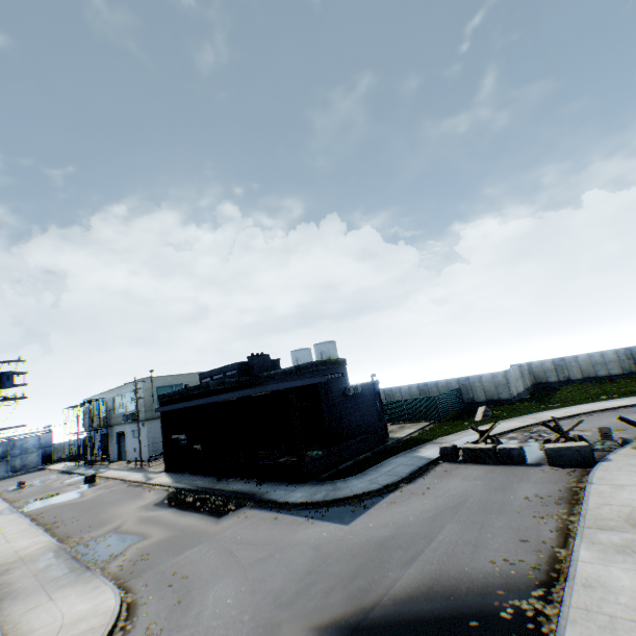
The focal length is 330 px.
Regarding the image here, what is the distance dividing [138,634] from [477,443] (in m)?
18.6

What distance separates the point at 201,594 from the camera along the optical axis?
10249 millimetres

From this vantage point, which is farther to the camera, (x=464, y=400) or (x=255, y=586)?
(x=464, y=400)

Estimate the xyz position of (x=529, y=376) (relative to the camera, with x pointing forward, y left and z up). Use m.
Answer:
(42.86, -26.97, -7.72)

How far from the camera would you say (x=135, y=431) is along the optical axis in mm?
42395

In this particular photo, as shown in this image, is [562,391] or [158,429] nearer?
[562,391]

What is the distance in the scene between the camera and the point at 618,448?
631 inches

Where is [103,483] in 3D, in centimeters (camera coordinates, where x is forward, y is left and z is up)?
(3217, 2090, -1632)

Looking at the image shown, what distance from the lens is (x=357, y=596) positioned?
29.1 feet

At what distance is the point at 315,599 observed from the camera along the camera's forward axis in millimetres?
9088

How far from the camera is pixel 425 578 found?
30.1ft

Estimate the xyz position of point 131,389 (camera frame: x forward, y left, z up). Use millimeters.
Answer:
(42926, 24200, -9596)

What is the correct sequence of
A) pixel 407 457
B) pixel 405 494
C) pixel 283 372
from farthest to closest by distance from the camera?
pixel 283 372, pixel 407 457, pixel 405 494

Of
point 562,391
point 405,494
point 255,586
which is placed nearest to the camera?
point 255,586

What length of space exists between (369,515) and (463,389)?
2724 cm

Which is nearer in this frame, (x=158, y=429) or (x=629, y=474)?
(x=629, y=474)

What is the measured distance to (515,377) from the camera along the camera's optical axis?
37842 millimetres

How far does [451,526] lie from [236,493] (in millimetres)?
12854

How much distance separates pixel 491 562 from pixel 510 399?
28.9 metres

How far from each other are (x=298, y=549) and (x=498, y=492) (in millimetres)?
8457

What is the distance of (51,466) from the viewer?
54793mm

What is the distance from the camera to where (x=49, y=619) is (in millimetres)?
9969

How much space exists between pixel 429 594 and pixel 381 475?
1010 cm
